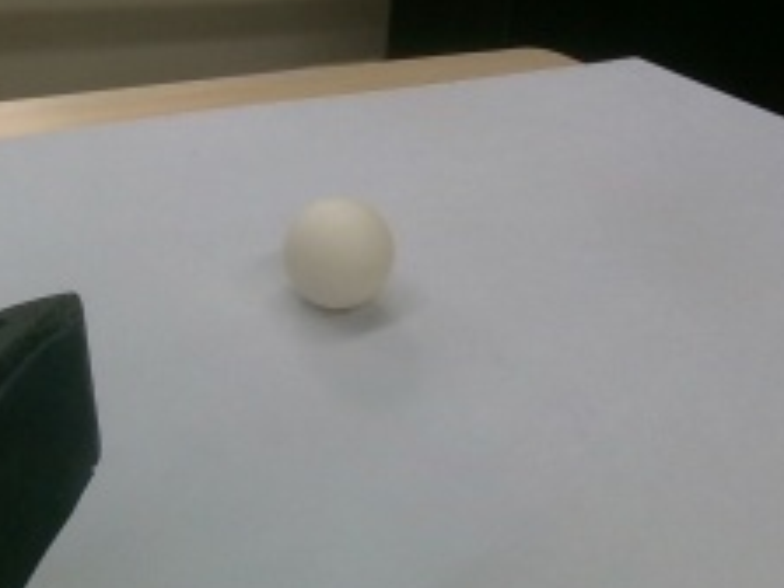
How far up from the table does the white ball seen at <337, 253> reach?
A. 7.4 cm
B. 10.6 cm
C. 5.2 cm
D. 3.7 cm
D
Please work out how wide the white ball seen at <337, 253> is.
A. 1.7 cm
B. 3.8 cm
B
